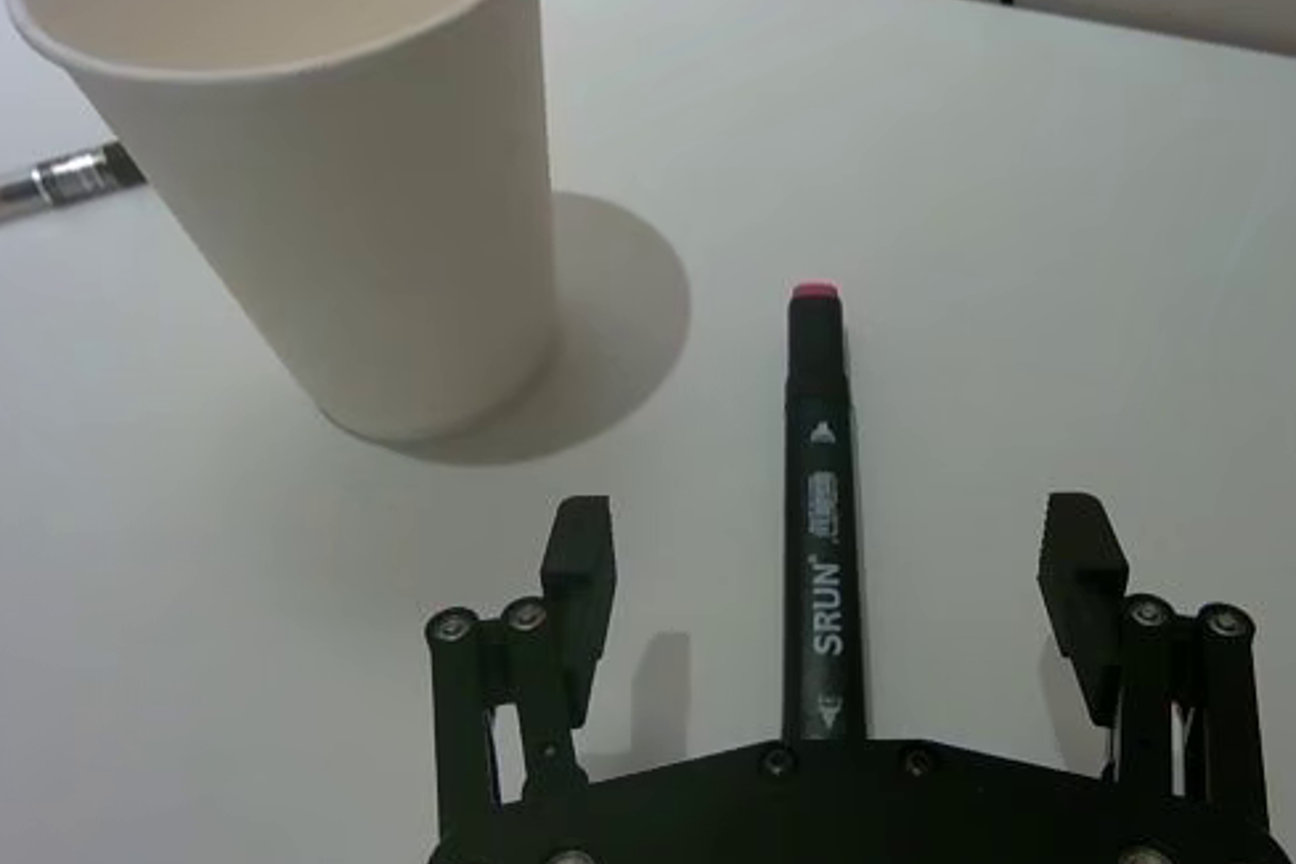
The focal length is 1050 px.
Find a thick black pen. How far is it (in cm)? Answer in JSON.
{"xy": [825, 616], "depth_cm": 20.2}
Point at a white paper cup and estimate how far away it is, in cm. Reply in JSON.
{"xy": [290, 6], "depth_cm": 22.6}
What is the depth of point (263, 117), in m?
0.158
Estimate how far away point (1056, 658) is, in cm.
21.1
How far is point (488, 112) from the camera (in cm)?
18.4
